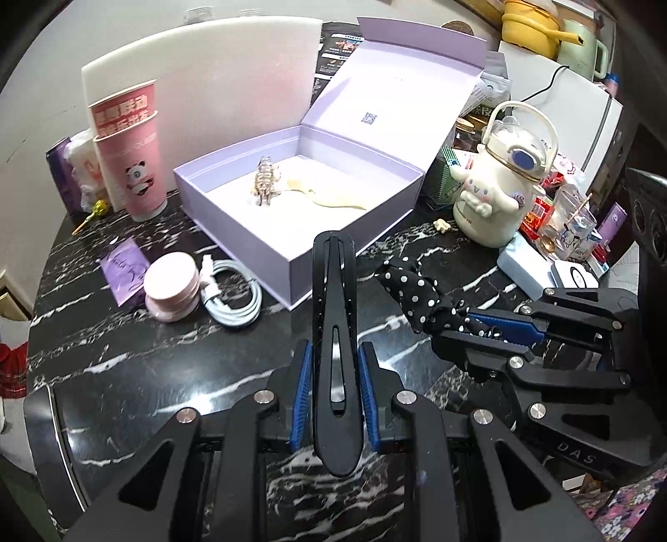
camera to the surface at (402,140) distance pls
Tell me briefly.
Roughly 11.5 inches.
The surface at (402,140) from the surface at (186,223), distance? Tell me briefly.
I get 11.7 inches.
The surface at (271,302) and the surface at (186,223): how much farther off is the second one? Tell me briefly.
Roughly 2.1 inches farther from the camera.
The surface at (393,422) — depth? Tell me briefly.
Depth: 2.8 inches.
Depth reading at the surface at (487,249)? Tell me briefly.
Approximately 11.9 inches.
